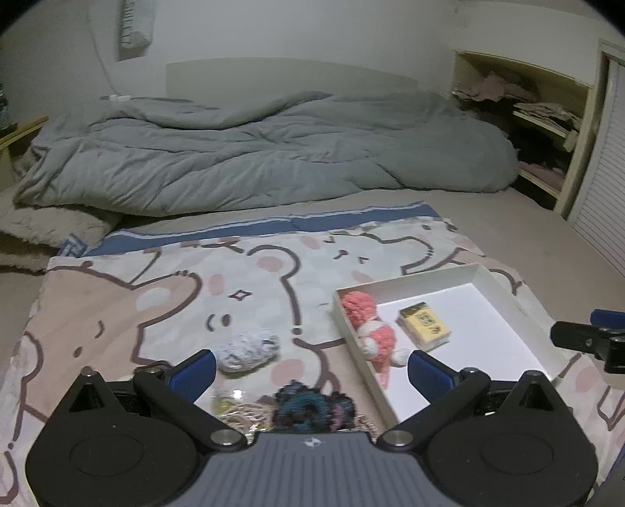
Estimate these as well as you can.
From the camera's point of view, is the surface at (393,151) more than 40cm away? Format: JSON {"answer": true}
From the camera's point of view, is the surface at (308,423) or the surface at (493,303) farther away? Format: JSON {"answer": "surface at (493,303)"}
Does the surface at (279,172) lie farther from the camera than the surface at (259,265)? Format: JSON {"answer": true}
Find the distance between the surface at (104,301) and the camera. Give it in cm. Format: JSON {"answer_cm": 41.9}
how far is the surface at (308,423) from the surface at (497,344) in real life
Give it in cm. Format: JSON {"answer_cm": 34.7}
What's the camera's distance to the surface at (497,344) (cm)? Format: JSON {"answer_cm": 41.2}
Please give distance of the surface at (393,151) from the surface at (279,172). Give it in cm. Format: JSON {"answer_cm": 38.7}
